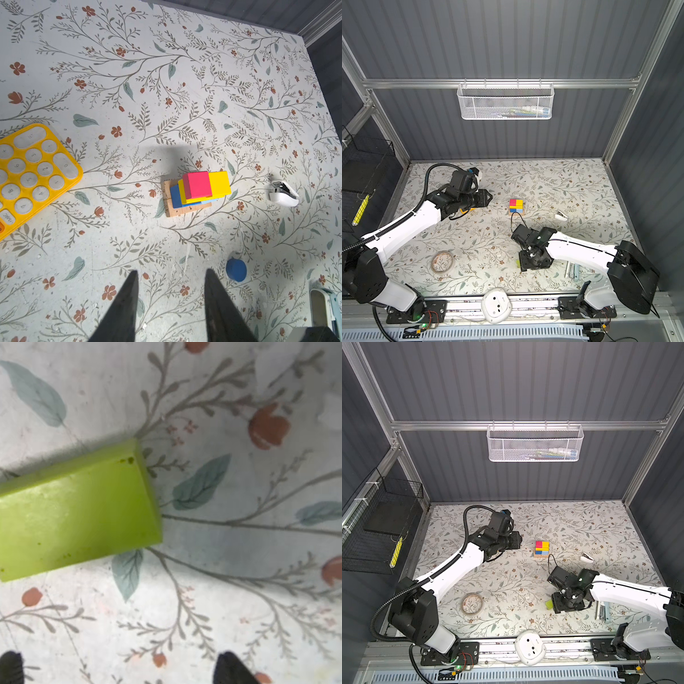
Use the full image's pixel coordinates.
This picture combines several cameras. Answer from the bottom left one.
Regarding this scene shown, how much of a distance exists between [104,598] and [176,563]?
3.4 cm

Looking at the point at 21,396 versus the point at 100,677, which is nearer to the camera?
the point at 21,396

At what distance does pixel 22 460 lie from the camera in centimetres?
10.1

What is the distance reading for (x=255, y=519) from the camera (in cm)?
11.4

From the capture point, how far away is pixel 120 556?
4.70 inches

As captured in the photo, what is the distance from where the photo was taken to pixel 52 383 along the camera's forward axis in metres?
0.091

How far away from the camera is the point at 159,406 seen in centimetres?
9.6

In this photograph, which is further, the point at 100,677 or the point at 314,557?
the point at 100,677

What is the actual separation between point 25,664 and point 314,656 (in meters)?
0.127

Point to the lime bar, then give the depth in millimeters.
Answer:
(65, 508), 93 millimeters

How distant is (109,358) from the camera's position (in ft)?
0.293

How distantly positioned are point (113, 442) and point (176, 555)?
1.81 inches

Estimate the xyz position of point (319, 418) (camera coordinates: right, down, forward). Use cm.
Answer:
(4.3, -2.7, 10.0)

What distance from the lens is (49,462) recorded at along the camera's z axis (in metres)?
0.102

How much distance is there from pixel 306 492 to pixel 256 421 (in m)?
0.029

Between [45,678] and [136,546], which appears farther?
[45,678]

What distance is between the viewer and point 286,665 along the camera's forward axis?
0.473 feet

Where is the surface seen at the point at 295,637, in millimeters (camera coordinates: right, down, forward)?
(48, 46, 137)
